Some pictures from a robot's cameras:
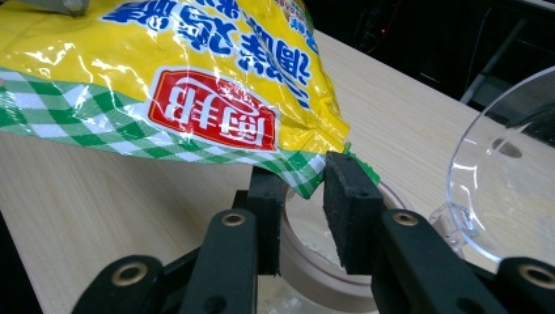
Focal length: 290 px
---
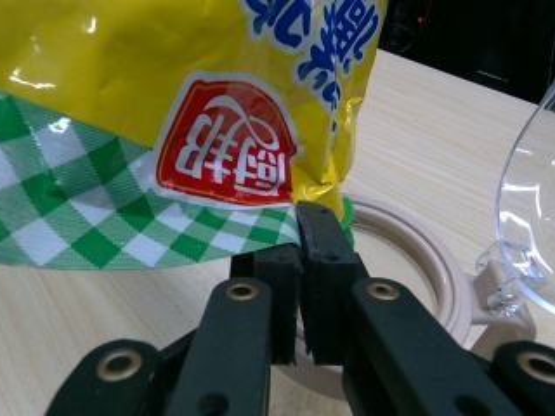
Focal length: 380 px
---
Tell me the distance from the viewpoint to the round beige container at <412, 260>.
14.9 centimeters
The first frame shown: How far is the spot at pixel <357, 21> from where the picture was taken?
162.1 centimeters
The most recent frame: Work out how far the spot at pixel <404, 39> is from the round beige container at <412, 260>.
203.9 centimeters
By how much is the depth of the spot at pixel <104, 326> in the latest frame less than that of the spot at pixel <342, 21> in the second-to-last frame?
136.2 centimeters
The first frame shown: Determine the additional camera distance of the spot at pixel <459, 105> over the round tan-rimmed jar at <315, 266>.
38.5 centimeters
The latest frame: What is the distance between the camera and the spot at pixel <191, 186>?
8.7 centimeters
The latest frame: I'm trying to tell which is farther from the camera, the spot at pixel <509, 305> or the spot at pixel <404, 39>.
The spot at pixel <404, 39>
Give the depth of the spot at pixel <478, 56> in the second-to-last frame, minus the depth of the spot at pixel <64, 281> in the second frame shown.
131.6 centimeters
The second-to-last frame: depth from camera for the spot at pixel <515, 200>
13.0 centimeters
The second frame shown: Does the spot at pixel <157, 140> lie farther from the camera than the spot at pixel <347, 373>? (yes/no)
Yes
